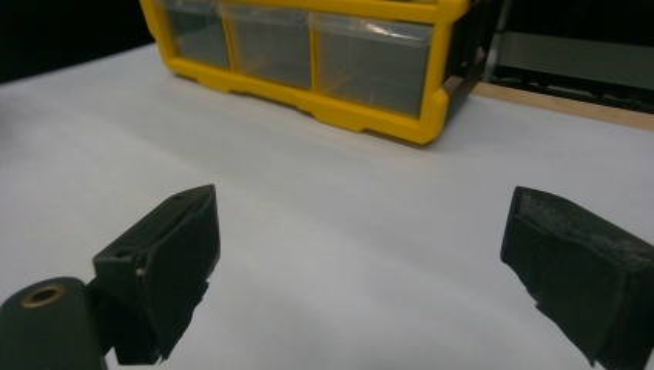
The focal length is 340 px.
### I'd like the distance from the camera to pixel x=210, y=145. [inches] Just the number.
12.9

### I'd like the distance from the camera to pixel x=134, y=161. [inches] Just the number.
12.2

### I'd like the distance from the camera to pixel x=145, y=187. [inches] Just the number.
10.9

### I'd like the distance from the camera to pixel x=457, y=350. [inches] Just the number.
6.5

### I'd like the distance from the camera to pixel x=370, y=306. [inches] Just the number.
7.3

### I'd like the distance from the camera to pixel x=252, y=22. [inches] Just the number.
14.0

